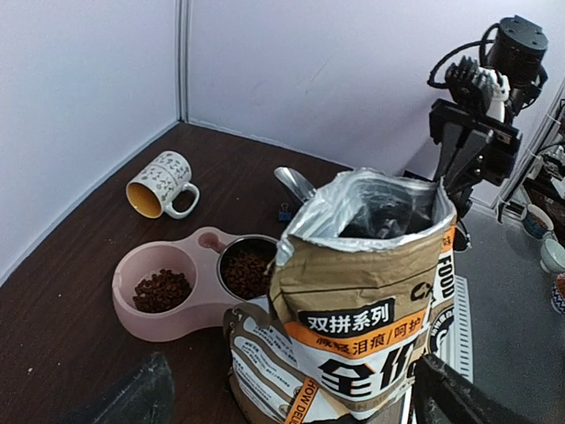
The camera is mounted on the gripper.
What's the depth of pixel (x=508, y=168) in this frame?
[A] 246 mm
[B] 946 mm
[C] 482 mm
[A]
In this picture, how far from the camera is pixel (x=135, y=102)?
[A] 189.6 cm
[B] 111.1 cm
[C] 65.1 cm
[C]
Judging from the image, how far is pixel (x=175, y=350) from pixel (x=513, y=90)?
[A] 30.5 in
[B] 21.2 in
[B]
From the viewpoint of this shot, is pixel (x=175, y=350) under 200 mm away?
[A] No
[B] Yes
[A]
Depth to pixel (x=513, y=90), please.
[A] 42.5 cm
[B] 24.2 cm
[B]
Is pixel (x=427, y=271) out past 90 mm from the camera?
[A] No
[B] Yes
[B]
